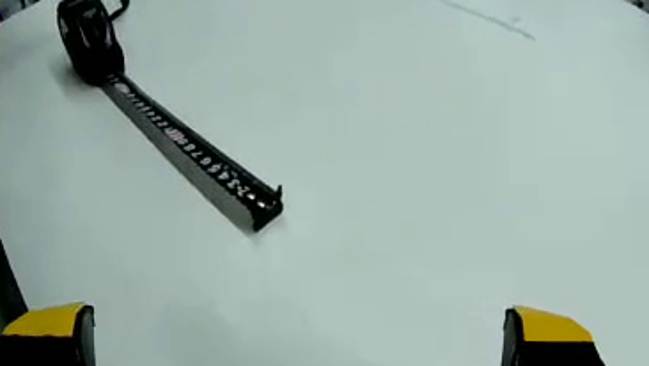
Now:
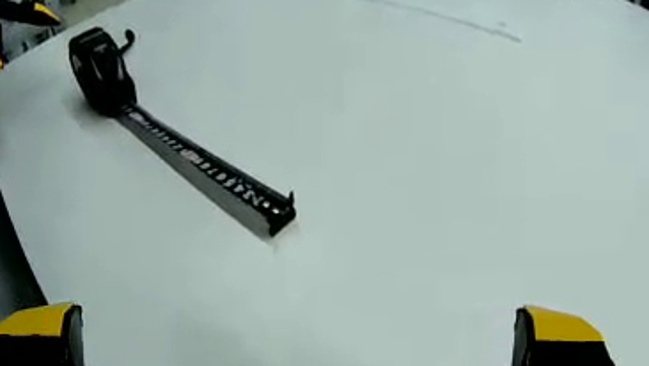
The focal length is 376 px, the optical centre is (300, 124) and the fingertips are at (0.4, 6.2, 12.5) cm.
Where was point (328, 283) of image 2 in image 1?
[314, 283]
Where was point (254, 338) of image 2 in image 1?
[243, 331]
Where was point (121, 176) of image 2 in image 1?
[103, 153]
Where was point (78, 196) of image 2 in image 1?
[59, 173]
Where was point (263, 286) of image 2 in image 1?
[248, 280]
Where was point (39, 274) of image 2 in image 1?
[14, 263]
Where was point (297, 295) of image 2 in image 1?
[280, 295]
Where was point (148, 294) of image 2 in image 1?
[126, 285]
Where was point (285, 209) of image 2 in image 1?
[272, 203]
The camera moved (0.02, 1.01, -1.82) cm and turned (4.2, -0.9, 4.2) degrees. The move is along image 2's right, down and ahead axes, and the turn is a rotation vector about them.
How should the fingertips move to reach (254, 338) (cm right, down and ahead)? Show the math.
Same point in image 1: (243, 331)
Lens distortion: too large to triangulate
Estimated depth: about 17.5 cm
Right of the camera: about -2.4 cm
Down from the camera: about 11.3 cm
From the fingertips = (right, down, depth) - fingertips = (-2.4, 11.3, 17.5) - (0.4, 6.2, 12.5) = (-2.8, 5.1, 5.0) cm
Would the fingertips close on that exact spot? no
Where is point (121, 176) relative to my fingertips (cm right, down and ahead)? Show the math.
Same point in image 1: (103, 153)
Lens distortion: noticeable, but triangulation still works here
Corrected for the turn = (103, 153) rotated by (-4.2, 0.9, -4.2) degrees = (112, 195)
Shift in y = 195 - 176 = 19 px
Pixels from centre = 195 - 124 = 71 px
Depth = (focal length * move down - pixels from centre * move ahead) / shift = (376 * 1.01 - 71 * (-1.82)) / 19 = (379.76 - (-129.22)) / 19 = 508.98 / 19 = 26.8 cm
Right of the camera: about -13.9 cm
Down from the camera: about 4.1 cm
From the fingertips = (right, down, depth) - fingertips = (-13.9, 4.1, 26.8) - (0.4, 6.2, 12.5) = (-14.3, -2.1, 14.3) cm
Would the fingertips close on that exact spot? no
